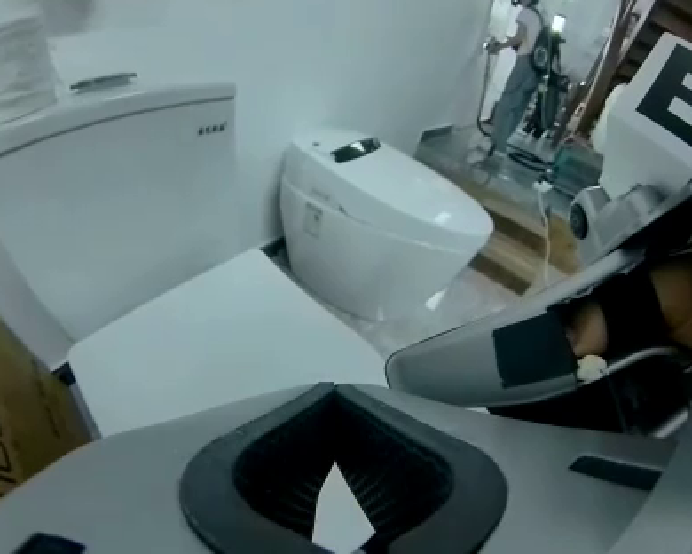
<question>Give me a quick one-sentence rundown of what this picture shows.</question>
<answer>A wrist or gripper camera looks over two white toilets against a white wall, with gray gripper parts in the foreground and a person standing in the background.</answer>
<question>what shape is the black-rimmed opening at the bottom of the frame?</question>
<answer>Roughly a rounded teardrop</answer>
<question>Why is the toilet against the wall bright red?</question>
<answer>It isn't red, the toilet is white.</answer>
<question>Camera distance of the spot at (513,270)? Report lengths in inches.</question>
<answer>47.2 inches</answer>
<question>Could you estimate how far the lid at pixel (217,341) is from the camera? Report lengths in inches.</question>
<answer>13.6 inches</answer>
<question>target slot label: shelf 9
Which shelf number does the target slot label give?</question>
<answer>The label gives shelf 9.</answer>
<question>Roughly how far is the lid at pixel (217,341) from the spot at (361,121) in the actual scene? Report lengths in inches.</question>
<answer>42.9 inches</answer>
